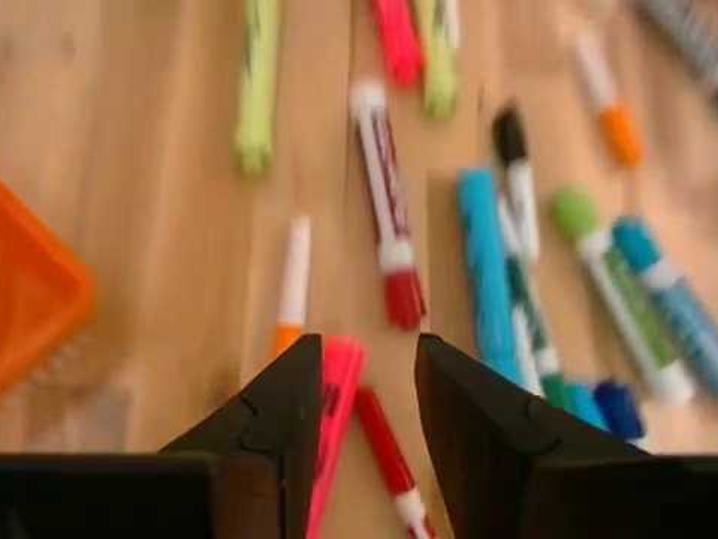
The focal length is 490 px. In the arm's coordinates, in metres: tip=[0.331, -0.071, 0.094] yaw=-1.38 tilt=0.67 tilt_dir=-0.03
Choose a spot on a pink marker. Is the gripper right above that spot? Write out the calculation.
Pink marker: pixel (337, 402)
Spot straight below the gripper: (309, 391)
Error right in the image ≈ 0.009 m
Error up in the image ≈ -0.004 m
Image right, in the arm's axes = (cos(yaw), sin(yaw)) = (cos(-1.38), sin(-1.38)) = (0.190, -0.982)
Image up, in the arm's axes = (-sin(yaw), cos(yaw)) = (0.982, 0.190)
Move = error right × image right + error up × image up = 0.009 × (0.190, -0.982) + (-0.004) × (0.982, 0.190) = (-0.002, -0.010) m
New position = tip + move = (0.331, -0.071) + (-0.002, -0.010) = (0.329, -0.081) m
Distance to move = √((-0.002)² + (-0.010)²) = 0.010 m
Lined up (within 0.02 m)? 0.010 < 0.02, so yes
